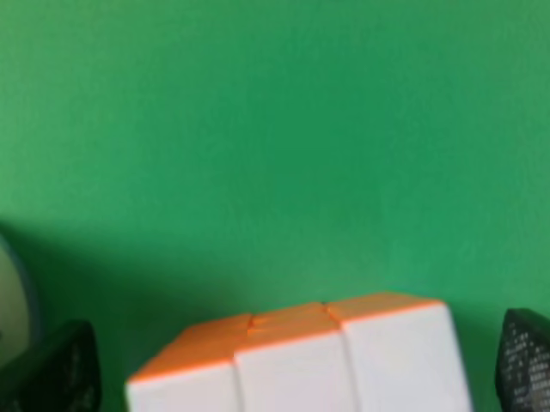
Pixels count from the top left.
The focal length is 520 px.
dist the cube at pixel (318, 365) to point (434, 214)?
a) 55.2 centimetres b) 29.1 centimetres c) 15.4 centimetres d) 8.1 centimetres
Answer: d
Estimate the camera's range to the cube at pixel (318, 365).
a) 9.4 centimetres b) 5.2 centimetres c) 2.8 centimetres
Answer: a
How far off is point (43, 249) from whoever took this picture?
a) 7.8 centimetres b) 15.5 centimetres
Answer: b
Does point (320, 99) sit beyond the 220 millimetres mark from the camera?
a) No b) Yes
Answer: a
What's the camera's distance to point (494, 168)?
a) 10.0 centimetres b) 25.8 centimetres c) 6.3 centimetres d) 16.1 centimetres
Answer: d
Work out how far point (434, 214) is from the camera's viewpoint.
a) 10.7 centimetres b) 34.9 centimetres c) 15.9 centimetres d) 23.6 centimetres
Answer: c
